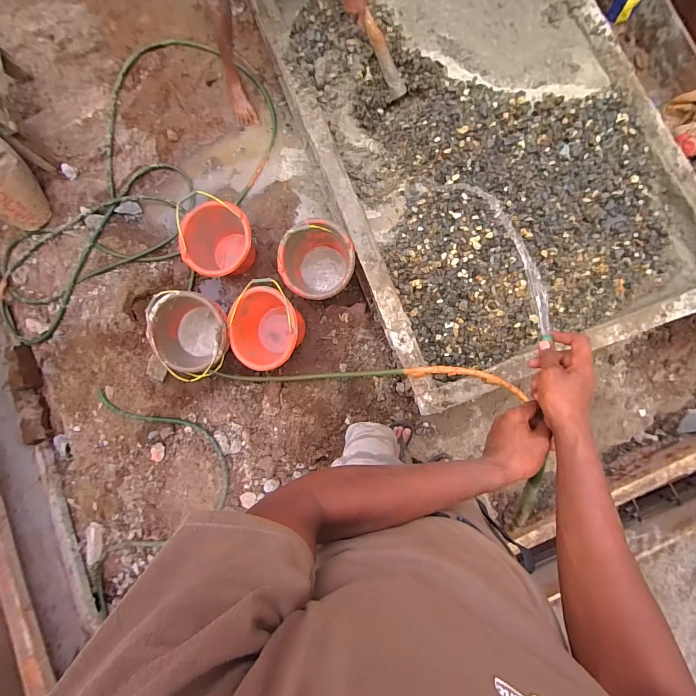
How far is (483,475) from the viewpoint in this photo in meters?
0.440

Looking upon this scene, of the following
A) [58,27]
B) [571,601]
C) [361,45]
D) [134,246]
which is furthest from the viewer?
[58,27]

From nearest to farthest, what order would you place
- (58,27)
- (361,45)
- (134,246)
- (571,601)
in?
(571,601), (361,45), (134,246), (58,27)

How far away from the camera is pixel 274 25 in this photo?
1496 mm

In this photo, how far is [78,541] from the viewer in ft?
5.875

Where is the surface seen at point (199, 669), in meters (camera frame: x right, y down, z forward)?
(-0.064, 0.138, 0.153)

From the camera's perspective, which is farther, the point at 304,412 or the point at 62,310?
the point at 62,310

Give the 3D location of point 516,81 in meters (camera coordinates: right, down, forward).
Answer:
(0.674, -1.067, 1.423)

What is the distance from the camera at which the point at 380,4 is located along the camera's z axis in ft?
4.996

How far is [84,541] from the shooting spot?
1.793 m

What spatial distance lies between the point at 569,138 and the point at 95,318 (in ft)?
6.799

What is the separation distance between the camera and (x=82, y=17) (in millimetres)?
1882

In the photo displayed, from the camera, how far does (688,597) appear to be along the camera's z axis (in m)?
1.316

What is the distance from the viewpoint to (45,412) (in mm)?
1812

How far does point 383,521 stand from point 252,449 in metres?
1.224

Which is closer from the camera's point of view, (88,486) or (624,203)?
(624,203)

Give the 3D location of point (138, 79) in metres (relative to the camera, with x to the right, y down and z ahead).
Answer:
(-1.035, -1.327, 1.762)

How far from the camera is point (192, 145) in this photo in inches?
67.64

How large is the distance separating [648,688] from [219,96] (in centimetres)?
228.2

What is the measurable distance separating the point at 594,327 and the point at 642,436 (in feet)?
2.784

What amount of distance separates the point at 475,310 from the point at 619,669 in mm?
1084

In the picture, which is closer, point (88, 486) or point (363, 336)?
point (363, 336)

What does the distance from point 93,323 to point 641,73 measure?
118.62 inches
